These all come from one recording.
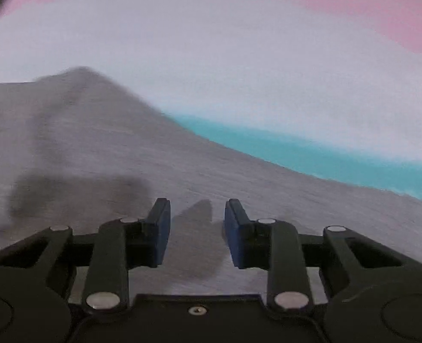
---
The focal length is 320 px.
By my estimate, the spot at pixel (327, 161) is 9.7 inches from the camera.
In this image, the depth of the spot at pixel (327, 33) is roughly 13.3 inches.
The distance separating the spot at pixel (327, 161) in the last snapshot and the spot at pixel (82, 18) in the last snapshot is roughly 14.1 inches.
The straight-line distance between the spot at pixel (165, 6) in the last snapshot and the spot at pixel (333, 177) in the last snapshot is 12.0 inches.
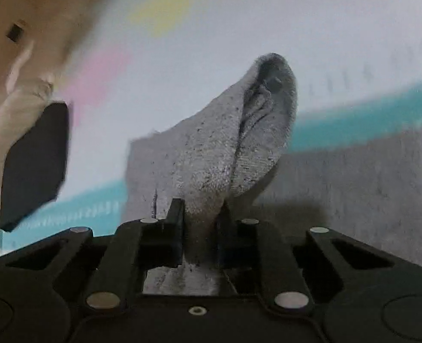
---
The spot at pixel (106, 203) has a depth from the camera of 17.6 inches.
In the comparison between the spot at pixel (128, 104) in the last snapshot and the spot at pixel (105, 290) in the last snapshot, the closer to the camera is the spot at pixel (105, 290) in the last snapshot.
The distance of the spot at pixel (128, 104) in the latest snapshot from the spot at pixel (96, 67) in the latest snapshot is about 10.5 inches.
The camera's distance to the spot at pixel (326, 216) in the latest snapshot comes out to 9.8 inches.
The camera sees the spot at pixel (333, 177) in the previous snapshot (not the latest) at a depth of 9.4 inches.
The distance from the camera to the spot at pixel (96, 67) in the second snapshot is 28.2 inches.
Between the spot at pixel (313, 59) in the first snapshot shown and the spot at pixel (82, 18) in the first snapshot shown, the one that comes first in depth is the spot at pixel (313, 59) in the first snapshot shown.
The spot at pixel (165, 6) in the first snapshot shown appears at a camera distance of 14.9 inches.
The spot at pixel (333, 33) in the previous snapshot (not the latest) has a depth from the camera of 13.3 inches.
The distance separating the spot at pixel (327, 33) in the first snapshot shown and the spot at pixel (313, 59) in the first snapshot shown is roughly 2.4 inches.
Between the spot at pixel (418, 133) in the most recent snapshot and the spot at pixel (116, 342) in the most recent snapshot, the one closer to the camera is the spot at pixel (116, 342) in the most recent snapshot.
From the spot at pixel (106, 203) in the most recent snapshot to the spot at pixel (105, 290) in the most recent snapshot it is 15.9 inches.
